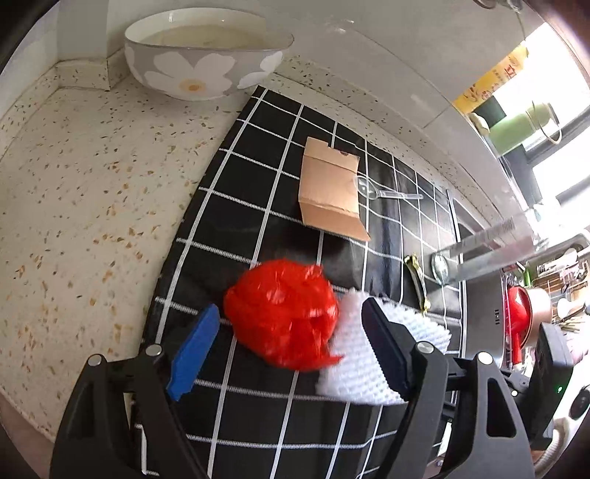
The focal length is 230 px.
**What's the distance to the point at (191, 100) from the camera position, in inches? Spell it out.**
eight inches

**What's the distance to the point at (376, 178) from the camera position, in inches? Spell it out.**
ten inches

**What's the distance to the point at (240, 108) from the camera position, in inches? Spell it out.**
nine inches

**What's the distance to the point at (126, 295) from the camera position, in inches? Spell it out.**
five inches

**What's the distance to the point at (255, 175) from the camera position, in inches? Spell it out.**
eight inches

